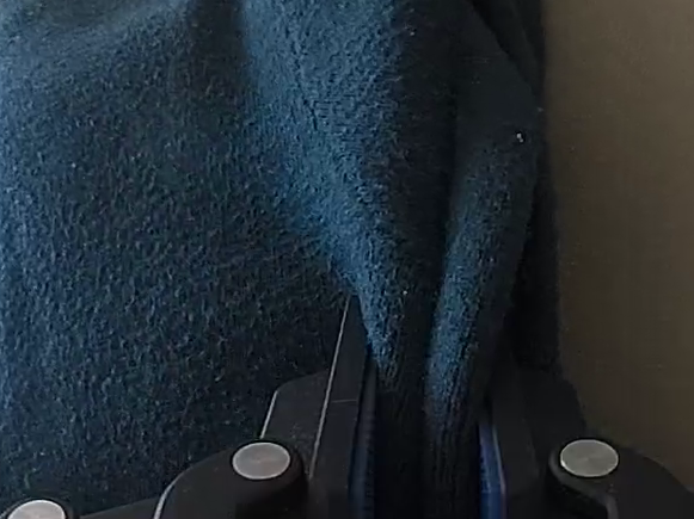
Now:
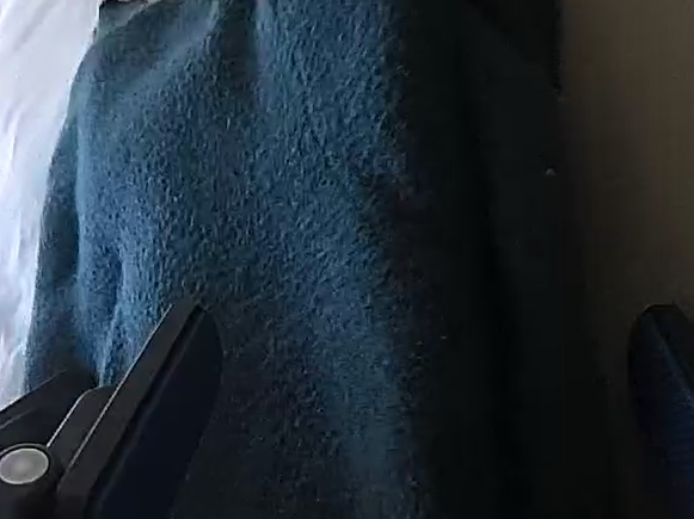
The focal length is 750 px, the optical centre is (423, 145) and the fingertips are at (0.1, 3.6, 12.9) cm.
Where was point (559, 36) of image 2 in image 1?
[544, 43]
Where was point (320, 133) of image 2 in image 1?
[310, 96]
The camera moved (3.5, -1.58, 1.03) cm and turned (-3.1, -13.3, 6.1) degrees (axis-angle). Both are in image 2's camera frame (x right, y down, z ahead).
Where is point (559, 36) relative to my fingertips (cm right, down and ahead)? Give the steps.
In image 1: (544, 43)
Lens distortion: small
Corrected for the turn = (544, 43) rotated by (3.1, 13.3, -6.1) degrees = (720, -30)
Parallax in x = 720 − 559 = 161 px
Pixels from centre = 720 − 423 = 297 px
Depth = (focal length × move right − pixels from centre × move ahead) ÷ parallax = (750 × 3.5 − 297 × 1.03) ÷ 161 = (2625 − 305.91) ÷ 161 = 2319.09 ÷ 161 = 14.4 cm
Right of the camera = (x − centre x) × depth ÷ focal length = (559 − 423) × 14.4 ÷ 750 = 2.6 cm
Down from the camera = (y − centre y) × depth ÷ focal length = (36 − 145) × 14.4 ÷ 750 = -2.1 cm
Offset = (right, down, depth) − fingertips = (2.6, -2.1, 14.4) − (0.1, 3.6, 12.9) = (2.5, -5.7, 1.5) cm
Between the fingers? no
